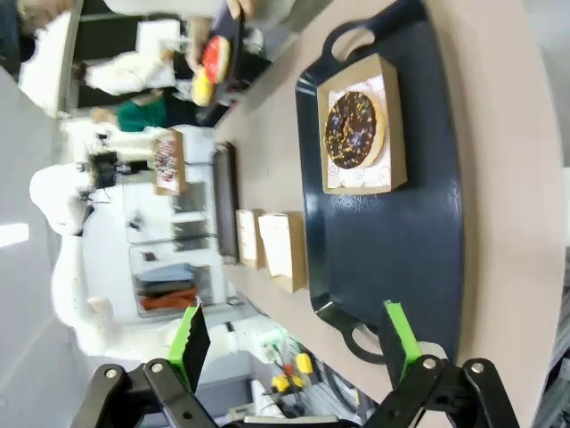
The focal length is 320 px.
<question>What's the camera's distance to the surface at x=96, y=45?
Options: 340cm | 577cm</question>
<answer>340cm</answer>
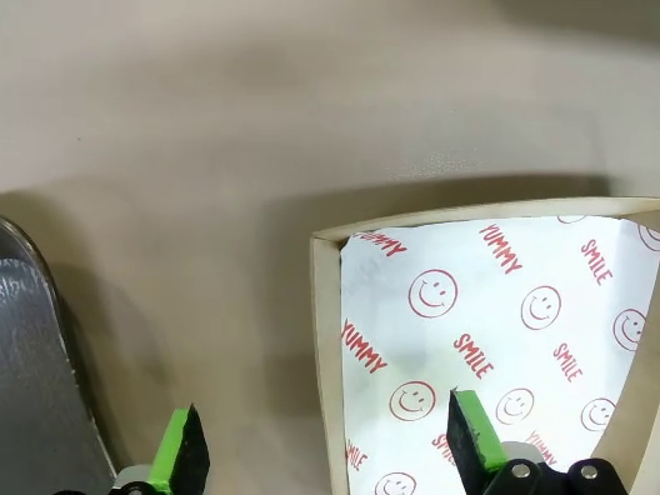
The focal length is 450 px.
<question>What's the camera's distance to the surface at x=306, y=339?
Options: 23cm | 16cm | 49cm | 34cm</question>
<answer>16cm</answer>
